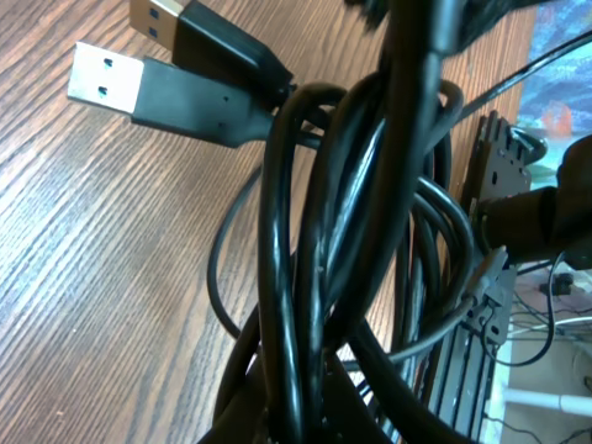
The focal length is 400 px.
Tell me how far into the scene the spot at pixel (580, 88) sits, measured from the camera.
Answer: 0.801 meters
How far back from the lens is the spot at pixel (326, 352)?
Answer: 0.083 meters
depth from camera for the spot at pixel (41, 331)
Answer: 0.219 meters
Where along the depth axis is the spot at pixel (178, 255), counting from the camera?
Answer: 0.262 meters
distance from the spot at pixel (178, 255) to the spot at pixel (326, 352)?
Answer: 0.198 meters
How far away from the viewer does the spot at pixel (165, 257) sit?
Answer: 0.258 meters
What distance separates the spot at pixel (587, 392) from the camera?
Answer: 1.800 meters
